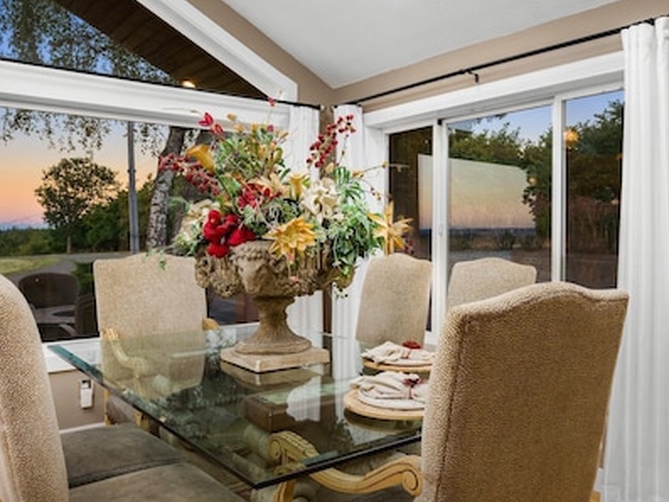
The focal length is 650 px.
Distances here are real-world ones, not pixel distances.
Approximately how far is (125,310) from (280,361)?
4.11ft

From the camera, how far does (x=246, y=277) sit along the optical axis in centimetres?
219

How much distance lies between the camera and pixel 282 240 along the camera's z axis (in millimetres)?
2062

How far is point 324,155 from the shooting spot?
2.27m

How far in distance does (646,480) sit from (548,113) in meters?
1.85

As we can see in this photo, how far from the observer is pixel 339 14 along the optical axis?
12.2 feet

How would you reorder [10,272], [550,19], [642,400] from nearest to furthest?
[642,400], [550,19], [10,272]

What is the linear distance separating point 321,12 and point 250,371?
2349 millimetres

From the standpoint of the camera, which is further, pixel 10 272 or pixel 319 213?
pixel 10 272

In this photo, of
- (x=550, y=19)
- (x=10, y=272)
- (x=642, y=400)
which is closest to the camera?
(x=642, y=400)

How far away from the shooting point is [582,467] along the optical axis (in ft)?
4.89

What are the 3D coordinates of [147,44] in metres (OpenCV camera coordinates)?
(-1.13, -1.26, 4.02)

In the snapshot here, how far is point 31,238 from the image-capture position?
3771 mm

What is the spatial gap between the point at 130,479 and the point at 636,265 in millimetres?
2069

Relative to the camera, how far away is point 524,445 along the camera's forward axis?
1331 mm

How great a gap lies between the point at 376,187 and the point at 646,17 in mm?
2111

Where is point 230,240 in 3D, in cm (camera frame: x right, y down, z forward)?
(-35, -4, 223)

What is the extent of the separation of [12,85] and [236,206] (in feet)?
6.28

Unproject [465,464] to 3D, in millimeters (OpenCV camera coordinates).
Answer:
(255, 411, 1244)

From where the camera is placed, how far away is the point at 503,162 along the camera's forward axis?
3.67 m

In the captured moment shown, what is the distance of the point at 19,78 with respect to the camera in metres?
3.46

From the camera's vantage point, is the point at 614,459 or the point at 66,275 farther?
the point at 66,275

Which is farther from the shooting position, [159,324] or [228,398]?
[159,324]
